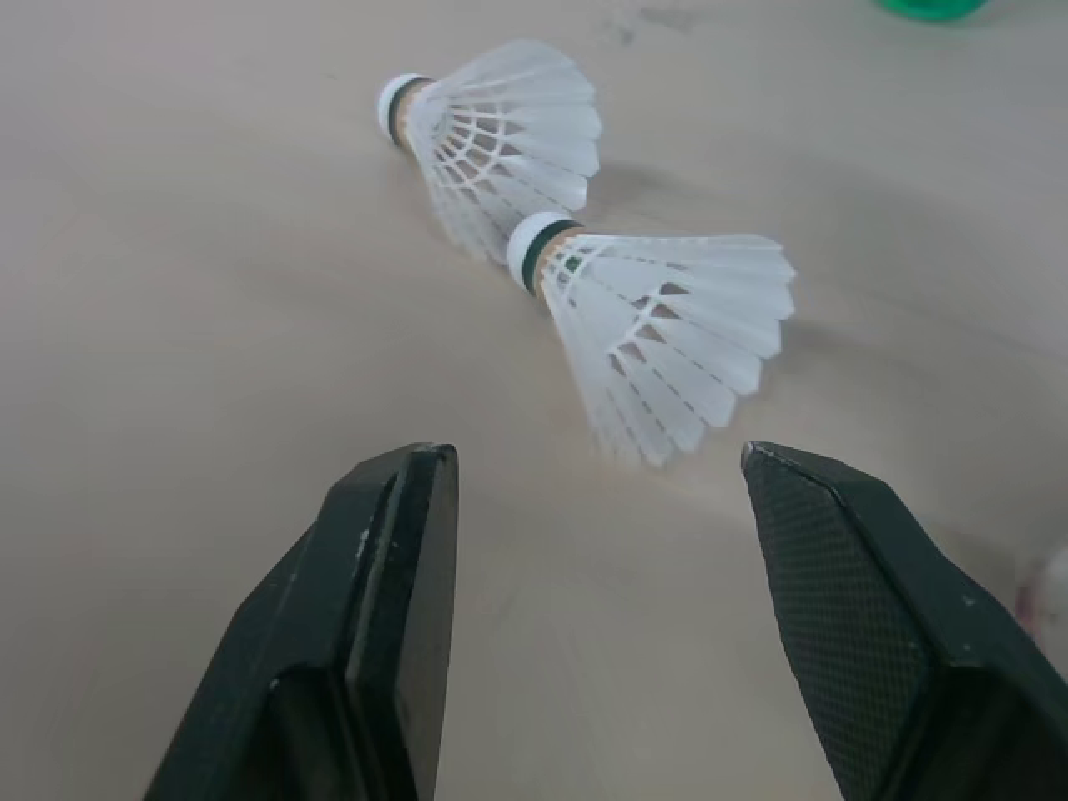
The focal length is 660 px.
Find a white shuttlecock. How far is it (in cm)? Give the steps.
Pixel: (503, 134)
Opposite edges: (428, 183), (590, 84)
Span in the image = sqrt((590 - 428)^2 + (183 - 84)^2) = 190 px
Physical span ≈ 6.5 cm
Distance from the camera = focal length * physical span / span in the image = 660 * 6.5 / 190 = 22.6 cm
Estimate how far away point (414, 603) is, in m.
0.064
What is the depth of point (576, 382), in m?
0.170
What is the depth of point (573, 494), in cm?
14.6
